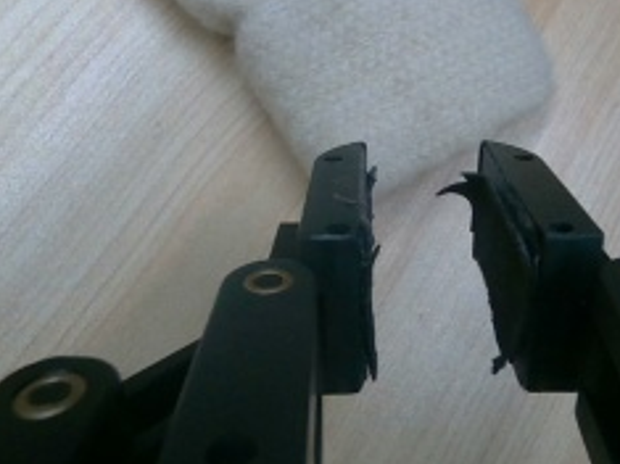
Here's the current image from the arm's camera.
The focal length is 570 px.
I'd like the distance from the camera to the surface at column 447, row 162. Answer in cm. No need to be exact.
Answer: approximately 15 cm
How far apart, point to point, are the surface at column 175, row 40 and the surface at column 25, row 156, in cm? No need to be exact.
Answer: approximately 5 cm
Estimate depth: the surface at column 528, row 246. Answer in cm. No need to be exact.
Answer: approximately 8 cm
